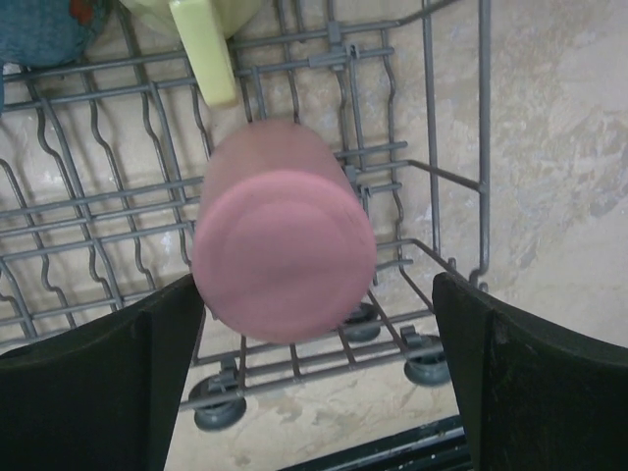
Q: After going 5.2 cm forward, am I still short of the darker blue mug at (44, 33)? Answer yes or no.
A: Yes
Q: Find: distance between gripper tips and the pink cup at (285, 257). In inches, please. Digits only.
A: 1.1
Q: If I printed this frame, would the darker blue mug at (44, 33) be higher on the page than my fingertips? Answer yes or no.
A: Yes
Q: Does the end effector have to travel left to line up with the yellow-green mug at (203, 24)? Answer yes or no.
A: Yes
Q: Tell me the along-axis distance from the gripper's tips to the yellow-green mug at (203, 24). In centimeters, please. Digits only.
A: 7.6
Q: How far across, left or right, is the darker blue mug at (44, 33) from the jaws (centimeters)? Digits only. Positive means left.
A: +12.2
